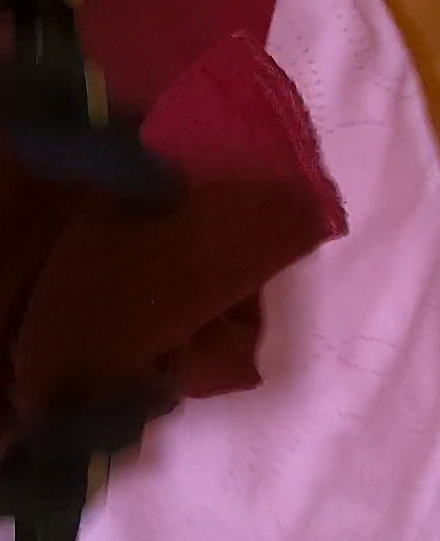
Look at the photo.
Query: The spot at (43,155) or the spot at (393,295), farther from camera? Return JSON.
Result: {"estimate": "spot at (393,295)"}
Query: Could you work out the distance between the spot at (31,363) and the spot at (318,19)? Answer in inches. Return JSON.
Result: {"estimate_in": 9.5}
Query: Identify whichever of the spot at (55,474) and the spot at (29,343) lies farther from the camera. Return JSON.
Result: {"estimate": "spot at (29,343)"}
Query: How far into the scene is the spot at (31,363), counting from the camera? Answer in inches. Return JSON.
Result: {"estimate_in": 4.0}
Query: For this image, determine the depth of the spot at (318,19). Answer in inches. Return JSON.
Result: {"estimate_in": 8.6}
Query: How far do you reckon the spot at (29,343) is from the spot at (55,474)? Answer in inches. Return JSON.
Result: {"estimate_in": 1.6}
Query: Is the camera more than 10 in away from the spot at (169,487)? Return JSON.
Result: {"estimate": false}
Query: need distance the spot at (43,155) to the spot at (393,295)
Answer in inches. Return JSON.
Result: {"estimate_in": 9.1}
